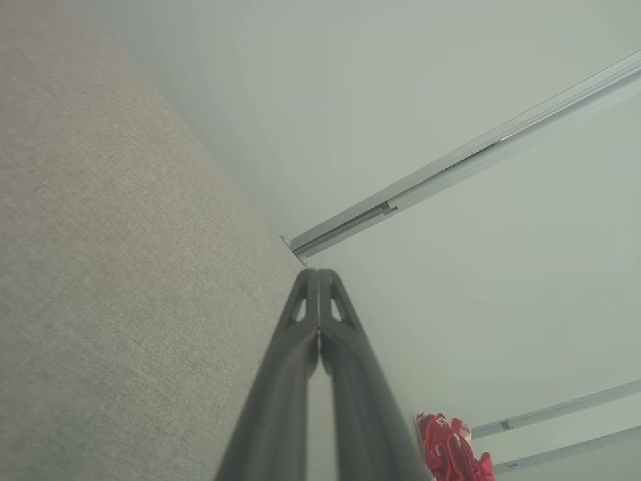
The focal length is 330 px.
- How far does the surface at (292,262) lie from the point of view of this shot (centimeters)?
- About 43.5cm from the camera.
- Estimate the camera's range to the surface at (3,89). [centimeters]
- 18.6cm.
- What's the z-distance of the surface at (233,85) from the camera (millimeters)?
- 628mm from the camera.
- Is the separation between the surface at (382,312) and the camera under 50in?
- yes
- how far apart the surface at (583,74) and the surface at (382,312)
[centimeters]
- Around 68.4cm.
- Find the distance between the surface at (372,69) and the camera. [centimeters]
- 60.9cm or so.
